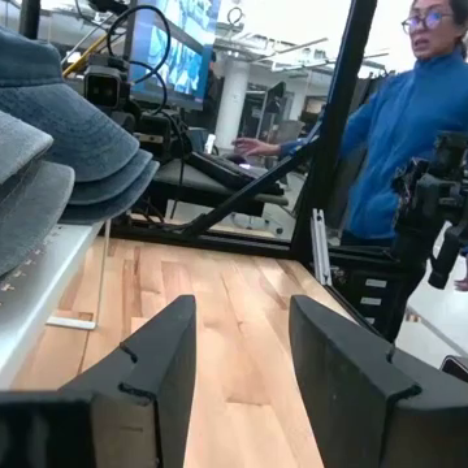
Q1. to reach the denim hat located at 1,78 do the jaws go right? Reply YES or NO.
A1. NO

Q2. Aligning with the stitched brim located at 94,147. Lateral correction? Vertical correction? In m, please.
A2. 0.098m left, 0.010m up

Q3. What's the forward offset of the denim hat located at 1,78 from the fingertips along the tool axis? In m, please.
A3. 0.234m

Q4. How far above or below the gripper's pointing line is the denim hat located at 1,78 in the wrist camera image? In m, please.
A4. 0.061m up

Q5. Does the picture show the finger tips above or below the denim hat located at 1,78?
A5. below

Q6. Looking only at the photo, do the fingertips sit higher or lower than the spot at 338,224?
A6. lower

